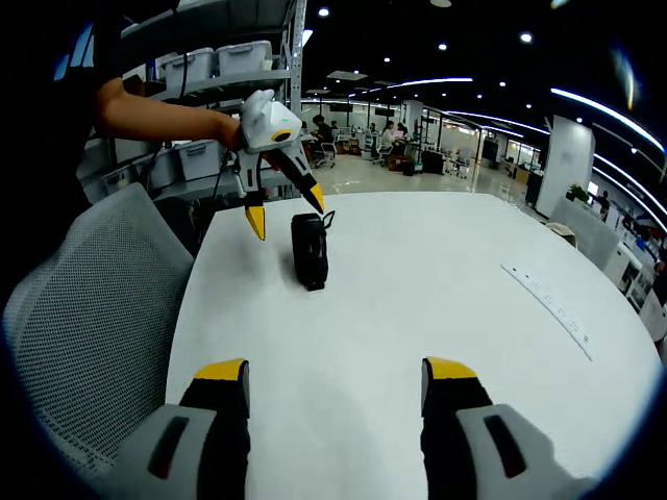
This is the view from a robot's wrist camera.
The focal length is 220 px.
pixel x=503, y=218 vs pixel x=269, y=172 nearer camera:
pixel x=503, y=218
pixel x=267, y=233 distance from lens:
43.5 cm
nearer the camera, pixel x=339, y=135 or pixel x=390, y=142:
pixel x=390, y=142
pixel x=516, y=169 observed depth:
421.5 cm
